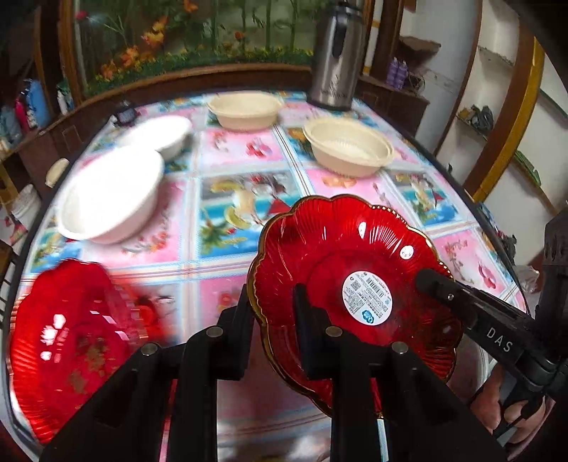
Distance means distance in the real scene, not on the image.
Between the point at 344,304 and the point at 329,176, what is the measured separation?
0.682 feet

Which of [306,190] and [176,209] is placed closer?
[176,209]

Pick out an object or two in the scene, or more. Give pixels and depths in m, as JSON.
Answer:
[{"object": "small red plate", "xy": [334, 256], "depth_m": 0.167}, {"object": "steel flask", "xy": [334, 64], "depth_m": 0.383}, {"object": "desk", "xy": [227, 149], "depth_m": 0.327}]

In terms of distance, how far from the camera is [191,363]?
0.194 feet

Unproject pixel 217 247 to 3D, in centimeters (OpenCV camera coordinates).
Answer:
(-5.6, 1.5, 21.6)

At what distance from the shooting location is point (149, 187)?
0.618 ft

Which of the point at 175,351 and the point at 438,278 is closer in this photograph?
the point at 175,351

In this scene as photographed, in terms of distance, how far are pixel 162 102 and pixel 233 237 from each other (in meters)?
0.550

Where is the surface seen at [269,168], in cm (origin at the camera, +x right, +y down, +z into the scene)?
(-0.4, -9.0, 30.0)

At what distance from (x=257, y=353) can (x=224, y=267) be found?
0.281 ft

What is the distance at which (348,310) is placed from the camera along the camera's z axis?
13.9cm

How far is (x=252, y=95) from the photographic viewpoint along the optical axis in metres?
0.404

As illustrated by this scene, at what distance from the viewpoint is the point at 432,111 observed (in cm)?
112.9

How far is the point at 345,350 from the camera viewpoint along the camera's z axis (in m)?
0.066

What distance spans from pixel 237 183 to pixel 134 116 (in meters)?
0.404

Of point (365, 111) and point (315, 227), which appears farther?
point (365, 111)

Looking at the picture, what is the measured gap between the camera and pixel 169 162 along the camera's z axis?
30.2 centimetres

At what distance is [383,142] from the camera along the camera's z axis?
0.304 metres
